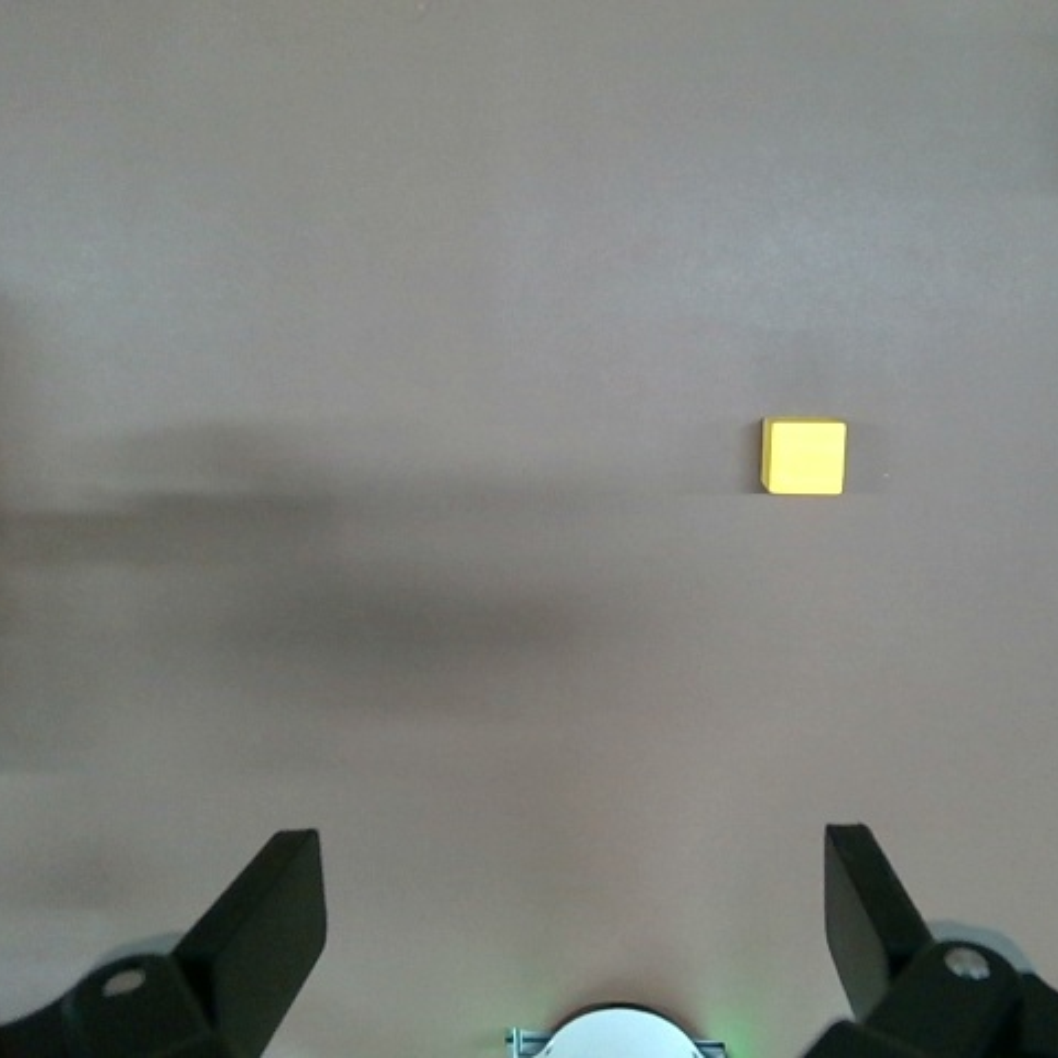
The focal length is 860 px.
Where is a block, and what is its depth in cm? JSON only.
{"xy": [803, 457], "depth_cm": 57.8}
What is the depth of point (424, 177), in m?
0.593
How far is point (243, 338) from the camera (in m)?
0.620
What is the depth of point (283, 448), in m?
0.635
